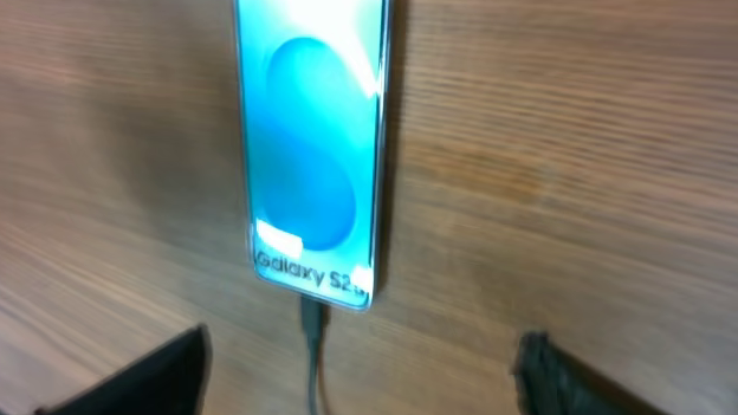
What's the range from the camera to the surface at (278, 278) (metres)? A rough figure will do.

0.20

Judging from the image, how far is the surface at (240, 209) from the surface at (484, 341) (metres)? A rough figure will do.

0.14

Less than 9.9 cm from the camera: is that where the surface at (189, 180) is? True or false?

false

